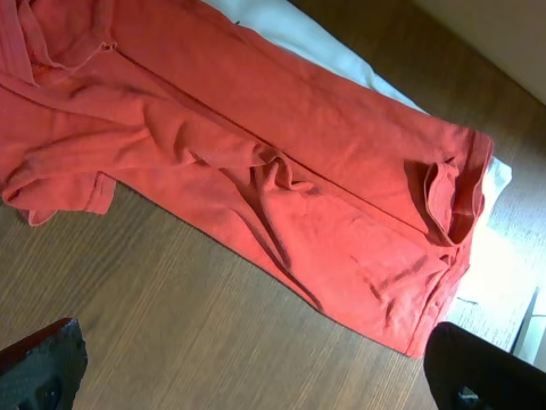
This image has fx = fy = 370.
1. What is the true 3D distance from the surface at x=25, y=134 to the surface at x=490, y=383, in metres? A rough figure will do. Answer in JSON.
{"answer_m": 0.30}
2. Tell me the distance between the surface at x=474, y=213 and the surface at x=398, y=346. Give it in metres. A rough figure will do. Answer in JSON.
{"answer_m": 0.15}
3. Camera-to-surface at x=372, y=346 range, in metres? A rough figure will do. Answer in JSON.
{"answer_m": 0.35}
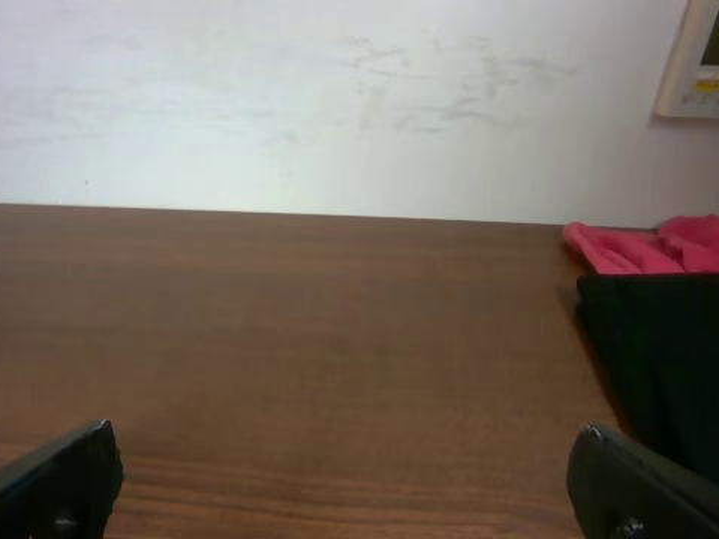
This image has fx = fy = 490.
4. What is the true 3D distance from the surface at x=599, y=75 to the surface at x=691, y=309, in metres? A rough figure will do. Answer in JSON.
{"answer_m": 0.28}
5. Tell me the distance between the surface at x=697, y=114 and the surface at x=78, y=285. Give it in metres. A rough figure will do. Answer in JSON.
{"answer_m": 0.69}
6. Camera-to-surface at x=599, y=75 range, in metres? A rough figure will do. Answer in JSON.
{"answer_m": 0.54}
